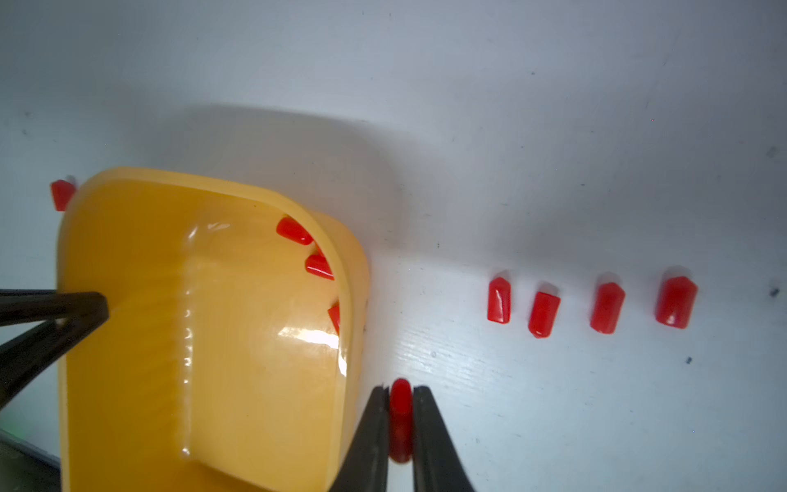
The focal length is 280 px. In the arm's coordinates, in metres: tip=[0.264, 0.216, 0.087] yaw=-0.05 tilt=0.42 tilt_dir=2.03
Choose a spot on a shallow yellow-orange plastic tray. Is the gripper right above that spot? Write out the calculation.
Shallow yellow-orange plastic tray: at (209, 388)
Where the gripper would land: (421, 318)
Offset right in the picture ≈ -0.163 m
Offset up in the picture ≈ -0.066 m
Picture right, in the arm's axes = (cos(yaw), sin(yaw)) = (cos(-0.05), sin(-0.05)) = (0.999, -0.050)
Picture up, in the arm's axes = (-sin(yaw), cos(yaw)) = (0.050, 0.999)
Move = offset right · picture right + offset up · picture up = -0.163 · (0.999, -0.050) + (-0.066) · (0.050, 0.999) = (-0.166, -0.058) m
Goal = tip + move = (0.264, 0.216) + (-0.166, -0.058) = (0.098, 0.158) m
Distance to move = √((-0.166)² + (-0.058)²) = 0.176 m
Lined up (within 0.02 m)? 0.176 ≥ 0.02, so no
